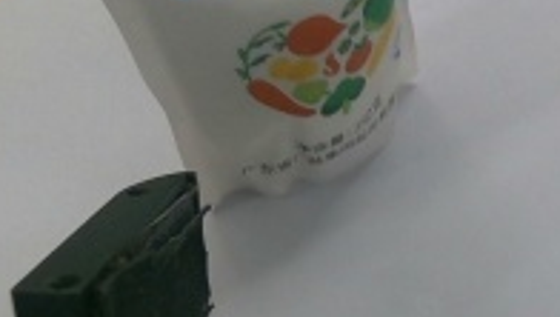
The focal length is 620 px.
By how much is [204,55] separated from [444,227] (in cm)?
9.8

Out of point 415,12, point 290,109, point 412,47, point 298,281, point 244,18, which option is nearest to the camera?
point 244,18

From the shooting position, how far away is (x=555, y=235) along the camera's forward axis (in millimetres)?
196

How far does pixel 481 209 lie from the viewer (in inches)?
8.11

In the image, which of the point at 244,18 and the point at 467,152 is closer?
the point at 244,18

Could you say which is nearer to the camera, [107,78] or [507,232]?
[507,232]

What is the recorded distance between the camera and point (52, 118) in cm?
25.7

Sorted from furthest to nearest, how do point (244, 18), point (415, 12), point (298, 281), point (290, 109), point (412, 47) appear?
point (415, 12)
point (412, 47)
point (298, 281)
point (290, 109)
point (244, 18)

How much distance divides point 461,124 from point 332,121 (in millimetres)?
64

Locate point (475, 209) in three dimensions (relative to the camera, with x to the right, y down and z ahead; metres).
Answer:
(0.067, 0.017, 0.206)

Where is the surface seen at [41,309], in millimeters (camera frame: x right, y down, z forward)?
(-26, 17, 72)

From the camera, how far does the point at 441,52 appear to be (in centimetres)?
24.6

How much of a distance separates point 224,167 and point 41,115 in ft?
0.300

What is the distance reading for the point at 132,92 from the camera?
0.848ft

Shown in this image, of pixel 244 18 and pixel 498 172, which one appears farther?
pixel 498 172

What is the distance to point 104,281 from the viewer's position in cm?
7.6

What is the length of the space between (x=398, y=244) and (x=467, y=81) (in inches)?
2.94

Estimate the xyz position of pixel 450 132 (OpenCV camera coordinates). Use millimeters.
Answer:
(63, -10, 225)

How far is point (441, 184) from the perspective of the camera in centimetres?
21.4

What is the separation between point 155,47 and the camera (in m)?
0.159

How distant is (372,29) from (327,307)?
0.087m

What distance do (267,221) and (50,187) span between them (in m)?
0.081

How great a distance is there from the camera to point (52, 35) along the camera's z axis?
282 mm
